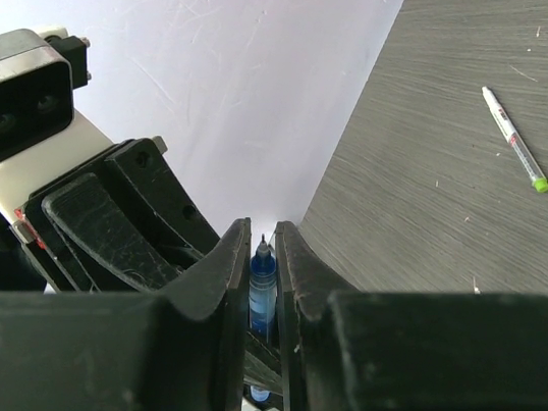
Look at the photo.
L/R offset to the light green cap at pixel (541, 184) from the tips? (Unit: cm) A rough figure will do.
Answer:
22 to the right
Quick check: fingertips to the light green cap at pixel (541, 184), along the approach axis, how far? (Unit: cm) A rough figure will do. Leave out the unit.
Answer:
12
